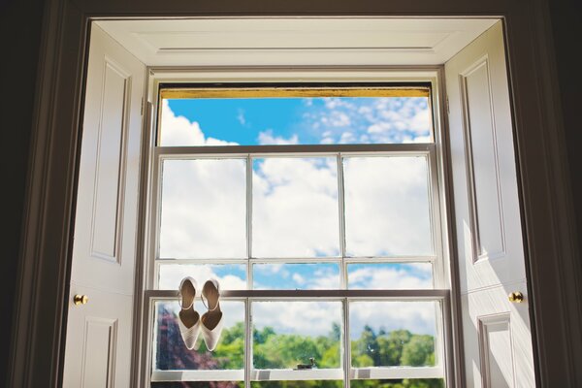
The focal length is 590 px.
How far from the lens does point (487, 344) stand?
276 cm

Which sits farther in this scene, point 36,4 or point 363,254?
point 363,254

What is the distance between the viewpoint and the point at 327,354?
3055 mm

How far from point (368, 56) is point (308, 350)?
1.59m

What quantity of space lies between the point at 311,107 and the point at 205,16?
95 centimetres

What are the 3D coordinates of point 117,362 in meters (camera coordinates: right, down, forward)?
(-0.82, 0.79, 2.79)

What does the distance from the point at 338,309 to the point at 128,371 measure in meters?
1.10

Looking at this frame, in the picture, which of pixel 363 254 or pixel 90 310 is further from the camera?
pixel 363 254

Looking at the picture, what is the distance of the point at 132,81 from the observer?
3082 mm

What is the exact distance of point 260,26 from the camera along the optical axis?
2.82 m

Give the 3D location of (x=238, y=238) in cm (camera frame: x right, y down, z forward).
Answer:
(-29, 24, 322)

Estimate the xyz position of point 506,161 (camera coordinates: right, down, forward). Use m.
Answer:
(0.96, -0.15, 2.64)

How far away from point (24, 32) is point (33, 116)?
1.28ft

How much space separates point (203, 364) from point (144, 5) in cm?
179

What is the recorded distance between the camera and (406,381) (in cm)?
302

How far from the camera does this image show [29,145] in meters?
2.46

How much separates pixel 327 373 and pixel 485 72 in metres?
1.70

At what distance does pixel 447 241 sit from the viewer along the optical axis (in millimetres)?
3117

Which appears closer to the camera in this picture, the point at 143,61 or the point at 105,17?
the point at 105,17

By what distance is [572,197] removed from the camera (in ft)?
7.97

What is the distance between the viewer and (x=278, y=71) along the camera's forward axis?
3.31 meters
